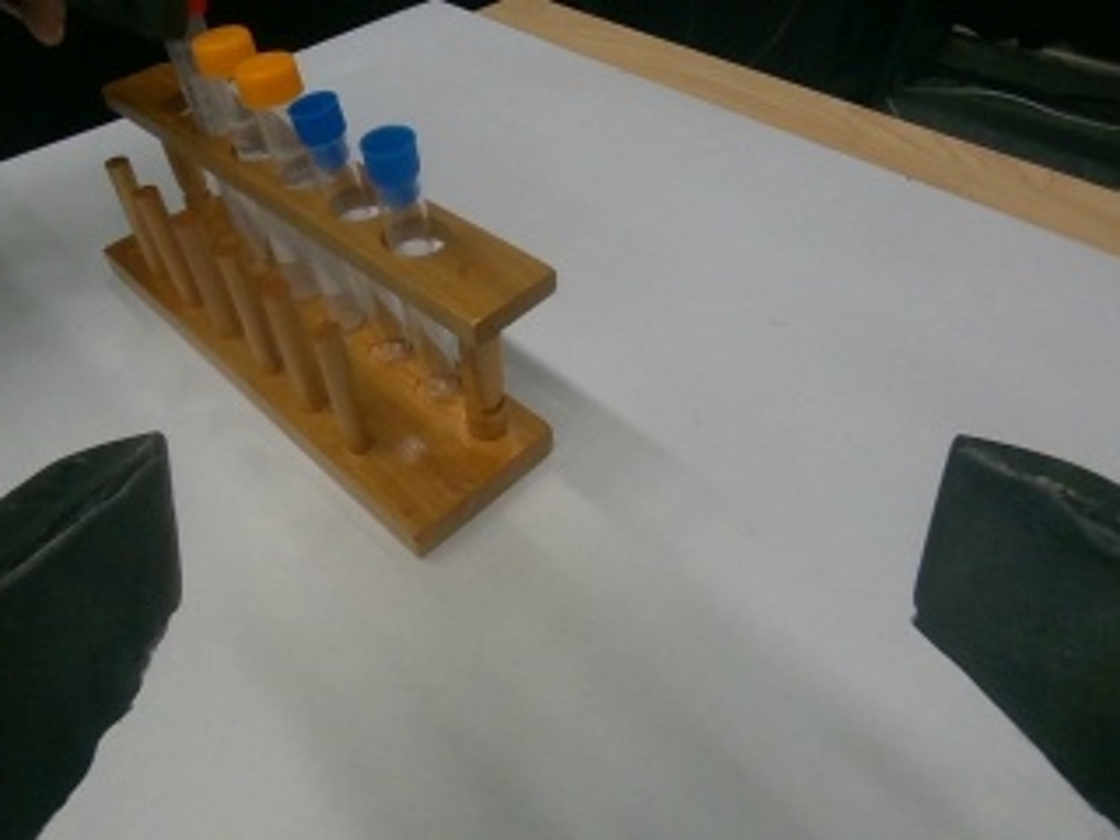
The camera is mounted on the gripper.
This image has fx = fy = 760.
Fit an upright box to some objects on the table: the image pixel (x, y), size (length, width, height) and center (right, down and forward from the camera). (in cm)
wooden test tube rack: [421, 463]; [23.2, 6.6, 8.6]; [-11.0, -5.2, 28.9] cm

